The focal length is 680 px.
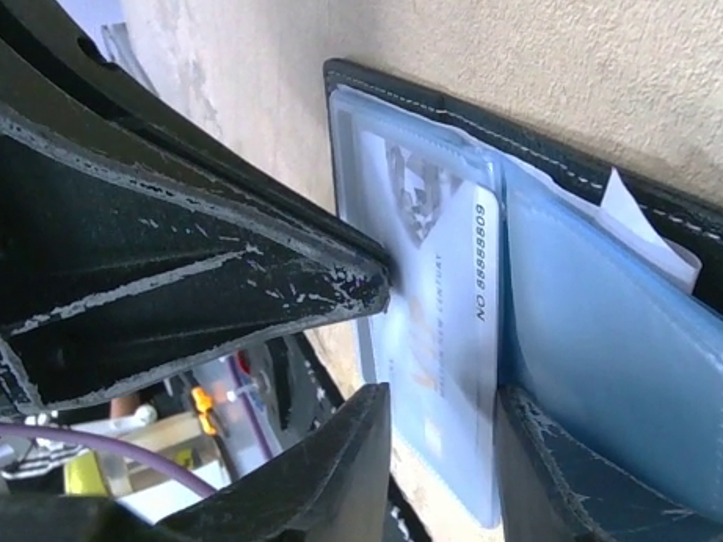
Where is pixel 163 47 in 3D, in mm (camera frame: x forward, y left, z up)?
(425, 116, 133)

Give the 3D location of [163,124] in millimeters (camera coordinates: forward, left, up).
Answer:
(150, 41, 31)

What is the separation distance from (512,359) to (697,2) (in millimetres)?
73

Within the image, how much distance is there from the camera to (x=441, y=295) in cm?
14.8

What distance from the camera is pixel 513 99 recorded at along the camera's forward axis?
11.8 centimetres

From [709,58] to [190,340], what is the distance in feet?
0.411

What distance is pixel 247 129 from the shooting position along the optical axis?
0.300 m

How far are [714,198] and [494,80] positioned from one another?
0.050 m

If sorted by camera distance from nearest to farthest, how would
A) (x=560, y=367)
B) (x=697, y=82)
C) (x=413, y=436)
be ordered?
1. (x=697, y=82)
2. (x=560, y=367)
3. (x=413, y=436)

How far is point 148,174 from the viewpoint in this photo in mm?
135

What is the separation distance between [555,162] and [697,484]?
5.2 centimetres

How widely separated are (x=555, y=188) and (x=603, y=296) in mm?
20

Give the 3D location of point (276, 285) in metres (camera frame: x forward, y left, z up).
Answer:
(0.159, 0.019, -0.003)

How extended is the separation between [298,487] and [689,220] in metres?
0.059

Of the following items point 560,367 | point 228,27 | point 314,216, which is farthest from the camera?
point 228,27

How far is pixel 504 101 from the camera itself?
12.1 cm

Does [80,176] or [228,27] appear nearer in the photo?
[80,176]

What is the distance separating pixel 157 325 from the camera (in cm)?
16.3

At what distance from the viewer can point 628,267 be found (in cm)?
8.8

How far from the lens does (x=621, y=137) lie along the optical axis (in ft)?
0.316

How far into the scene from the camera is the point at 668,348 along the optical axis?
3.27 inches

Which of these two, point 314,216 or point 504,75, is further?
point 314,216

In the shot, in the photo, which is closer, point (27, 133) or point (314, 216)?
point (27, 133)
